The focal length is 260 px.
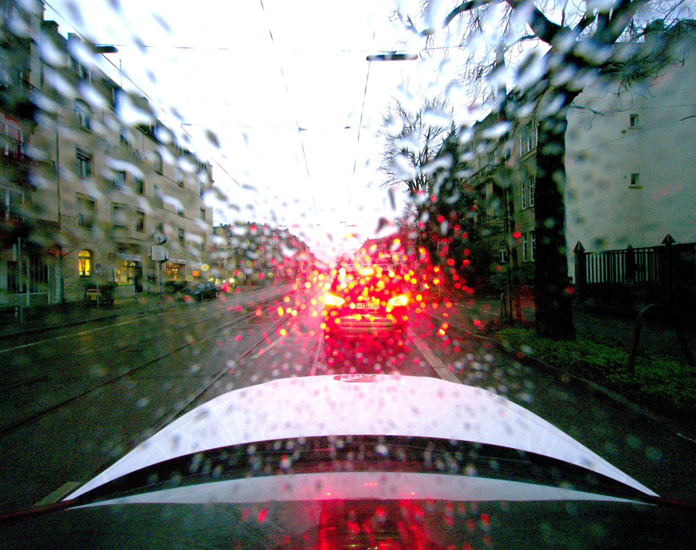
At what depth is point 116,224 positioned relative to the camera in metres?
21.0

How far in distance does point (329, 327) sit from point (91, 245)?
22880 millimetres

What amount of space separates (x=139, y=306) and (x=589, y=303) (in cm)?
2222

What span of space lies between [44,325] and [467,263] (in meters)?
19.9

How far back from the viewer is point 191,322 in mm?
9554

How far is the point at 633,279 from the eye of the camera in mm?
8935

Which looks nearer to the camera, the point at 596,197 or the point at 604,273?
the point at 604,273

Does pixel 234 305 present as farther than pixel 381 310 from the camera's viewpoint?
Yes

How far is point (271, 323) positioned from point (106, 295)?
568 inches

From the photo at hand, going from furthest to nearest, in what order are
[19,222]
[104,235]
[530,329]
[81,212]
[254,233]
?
[254,233]
[104,235]
[81,212]
[19,222]
[530,329]

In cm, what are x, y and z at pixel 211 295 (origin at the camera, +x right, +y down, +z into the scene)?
(-1085, 163, 2126)

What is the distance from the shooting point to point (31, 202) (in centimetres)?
1557

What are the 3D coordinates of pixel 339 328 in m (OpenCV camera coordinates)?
(-0.16, 1.05, 5.28)

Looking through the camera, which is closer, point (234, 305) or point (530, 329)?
point (530, 329)

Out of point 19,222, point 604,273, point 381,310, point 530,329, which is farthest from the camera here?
point 19,222

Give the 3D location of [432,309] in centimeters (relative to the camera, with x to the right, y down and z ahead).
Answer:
(382, 153, 1190)

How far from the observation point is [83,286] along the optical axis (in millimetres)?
18543

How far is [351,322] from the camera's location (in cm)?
518

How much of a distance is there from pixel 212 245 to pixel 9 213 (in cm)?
2327

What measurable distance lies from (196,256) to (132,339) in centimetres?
3002

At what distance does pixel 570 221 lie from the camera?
16.9m

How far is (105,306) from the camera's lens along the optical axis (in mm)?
16014

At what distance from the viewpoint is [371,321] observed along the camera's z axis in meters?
5.21
